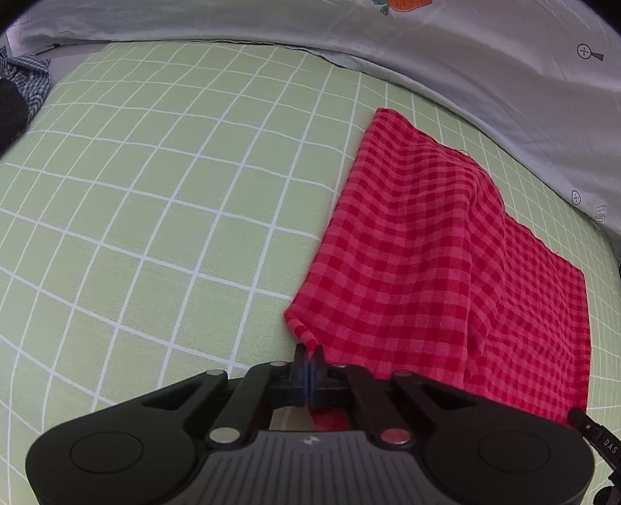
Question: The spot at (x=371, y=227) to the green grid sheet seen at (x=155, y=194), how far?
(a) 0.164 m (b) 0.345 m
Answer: (a)

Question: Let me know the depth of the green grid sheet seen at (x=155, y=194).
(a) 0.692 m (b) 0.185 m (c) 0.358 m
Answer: (b)

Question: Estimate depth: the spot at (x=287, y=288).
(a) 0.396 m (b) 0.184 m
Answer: (b)

